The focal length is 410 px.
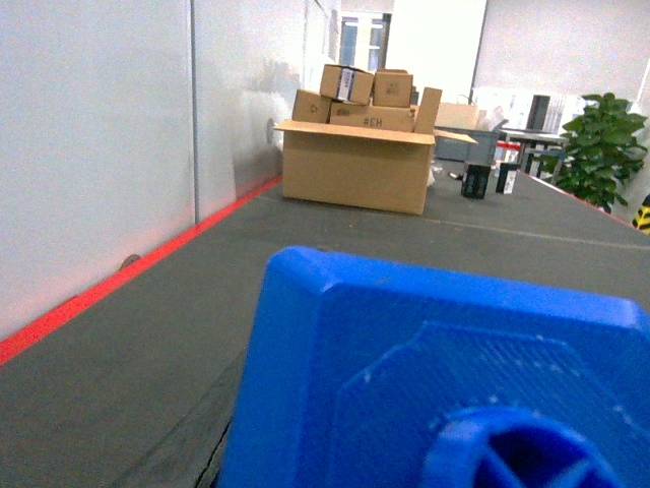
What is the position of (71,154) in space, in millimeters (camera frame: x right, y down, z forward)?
(-415, -158, 649)

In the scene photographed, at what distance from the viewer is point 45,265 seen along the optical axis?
0.62 meters

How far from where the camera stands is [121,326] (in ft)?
1.95

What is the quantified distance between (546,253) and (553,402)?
3.781 ft

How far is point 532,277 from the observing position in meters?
0.92

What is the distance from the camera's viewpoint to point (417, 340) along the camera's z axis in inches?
2.70

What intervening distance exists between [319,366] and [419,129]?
1.33 metres

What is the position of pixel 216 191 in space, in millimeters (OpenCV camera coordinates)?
(-341, -182, 1216)

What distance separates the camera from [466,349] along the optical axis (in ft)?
0.23

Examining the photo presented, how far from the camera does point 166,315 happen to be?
0.63 m

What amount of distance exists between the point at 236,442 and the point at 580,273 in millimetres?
1065

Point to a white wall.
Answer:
(102,132)

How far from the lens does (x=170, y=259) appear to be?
84.2cm

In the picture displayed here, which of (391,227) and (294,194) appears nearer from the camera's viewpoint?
(391,227)

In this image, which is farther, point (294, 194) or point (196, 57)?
point (294, 194)

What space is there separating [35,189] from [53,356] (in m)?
0.25

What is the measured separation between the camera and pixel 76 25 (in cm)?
63.1

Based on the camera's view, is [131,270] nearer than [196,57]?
Yes
